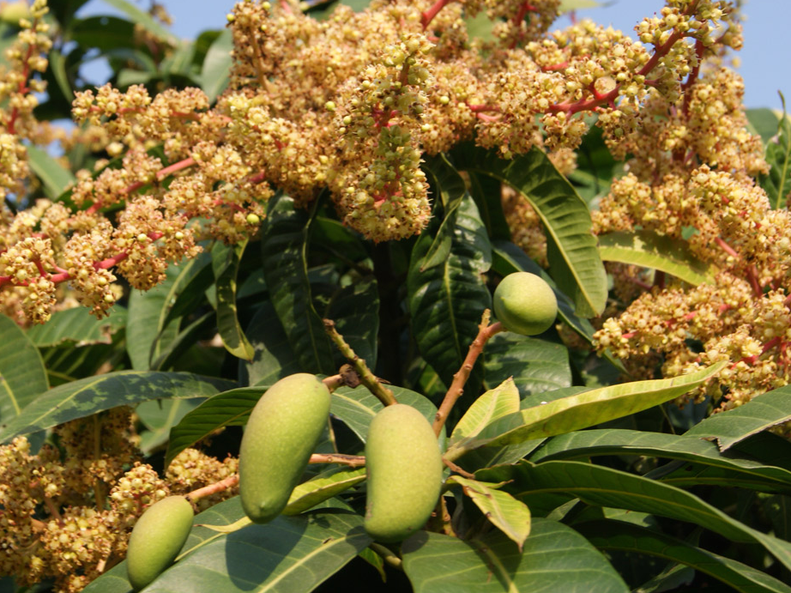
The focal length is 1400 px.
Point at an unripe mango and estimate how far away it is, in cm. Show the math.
Position in the image: (280, 443)
Endpoints: (250, 519), (308, 373)
Size in the image = √((308 - 250)² + (519 - 373)²) = 157 px
Real size ≈ 7.1 cm
Distance = focal length · real size / size in the image = 1400 · 7.1 / 157 = 63.3 cm
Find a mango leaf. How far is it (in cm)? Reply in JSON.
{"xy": [641, 501], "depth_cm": 70.6}
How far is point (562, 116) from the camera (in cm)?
83.0
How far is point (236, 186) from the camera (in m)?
0.882
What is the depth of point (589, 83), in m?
0.833
